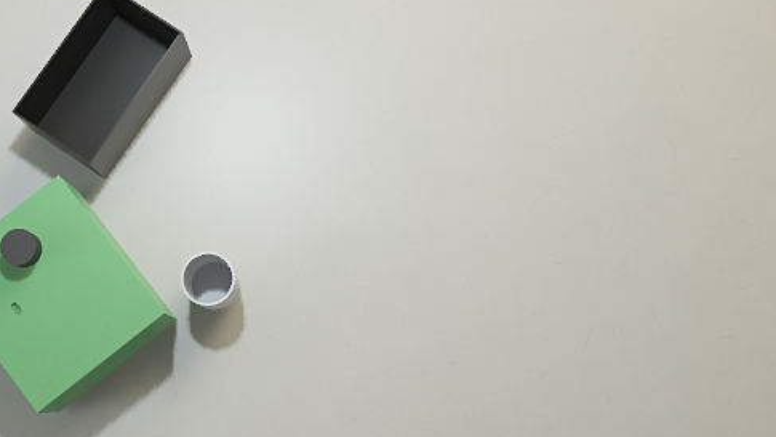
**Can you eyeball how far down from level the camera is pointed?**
around 80 degrees

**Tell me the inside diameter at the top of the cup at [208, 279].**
around 4.2 cm

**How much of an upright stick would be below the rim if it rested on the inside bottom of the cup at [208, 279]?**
around 5.3 cm

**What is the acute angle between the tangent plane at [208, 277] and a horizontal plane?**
around 0 degrees

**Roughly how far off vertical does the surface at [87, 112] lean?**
around 90 degrees

